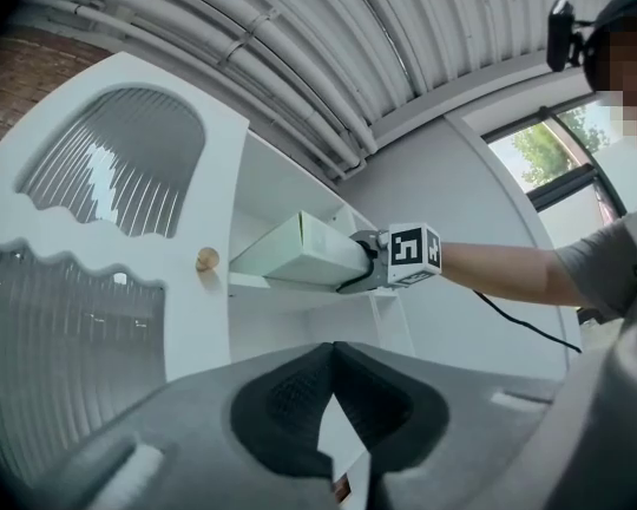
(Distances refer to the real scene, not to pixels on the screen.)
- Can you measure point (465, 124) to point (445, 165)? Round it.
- 41cm
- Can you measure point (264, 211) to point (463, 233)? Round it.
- 101cm
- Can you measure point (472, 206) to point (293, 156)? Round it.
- 116cm
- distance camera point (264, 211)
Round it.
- 56cm
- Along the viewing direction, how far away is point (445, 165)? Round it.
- 94cm
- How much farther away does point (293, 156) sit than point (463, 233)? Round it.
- 29cm
